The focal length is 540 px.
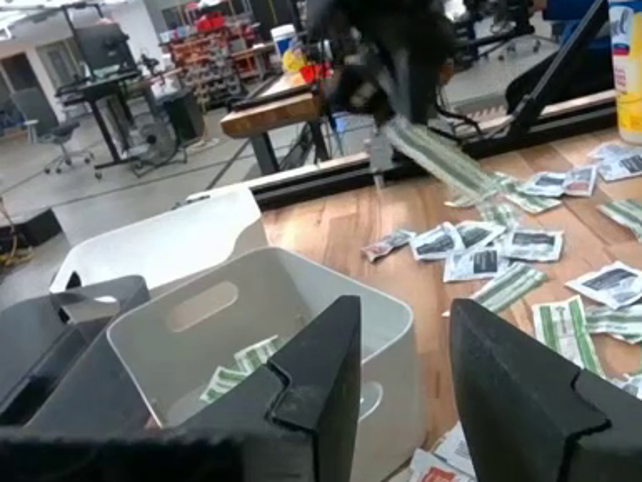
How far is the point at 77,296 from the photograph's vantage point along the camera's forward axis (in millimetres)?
450

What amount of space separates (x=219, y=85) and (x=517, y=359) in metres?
5.317

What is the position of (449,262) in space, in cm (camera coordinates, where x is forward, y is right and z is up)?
(50.4, 12.2, -2.1)

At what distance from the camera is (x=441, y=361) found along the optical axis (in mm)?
381

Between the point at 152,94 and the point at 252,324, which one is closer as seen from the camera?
the point at 252,324

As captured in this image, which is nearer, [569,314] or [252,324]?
[569,314]

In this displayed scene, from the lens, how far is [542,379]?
70mm

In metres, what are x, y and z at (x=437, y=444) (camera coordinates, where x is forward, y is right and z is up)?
(0.311, 0.069, -0.119)

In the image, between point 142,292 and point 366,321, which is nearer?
point 366,321

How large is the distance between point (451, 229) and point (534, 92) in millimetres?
294

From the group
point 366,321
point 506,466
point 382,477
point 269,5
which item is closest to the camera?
point 506,466

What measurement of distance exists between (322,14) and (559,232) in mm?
289

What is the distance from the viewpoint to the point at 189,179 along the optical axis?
4201 millimetres

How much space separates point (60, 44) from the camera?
5.005 m

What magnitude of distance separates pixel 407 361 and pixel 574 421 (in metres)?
0.231

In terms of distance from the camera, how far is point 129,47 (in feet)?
16.453

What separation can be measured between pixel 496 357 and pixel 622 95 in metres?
0.679

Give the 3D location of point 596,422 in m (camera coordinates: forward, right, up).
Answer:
(0.058, 0.031, -0.021)

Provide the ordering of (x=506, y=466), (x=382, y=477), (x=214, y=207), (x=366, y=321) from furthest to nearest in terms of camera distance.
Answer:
(x=214, y=207) > (x=366, y=321) > (x=382, y=477) > (x=506, y=466)

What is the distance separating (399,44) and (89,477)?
0.423 meters

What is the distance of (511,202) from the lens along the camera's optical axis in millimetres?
585

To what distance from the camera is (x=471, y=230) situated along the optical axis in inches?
21.64

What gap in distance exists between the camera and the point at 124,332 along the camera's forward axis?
15.35 inches
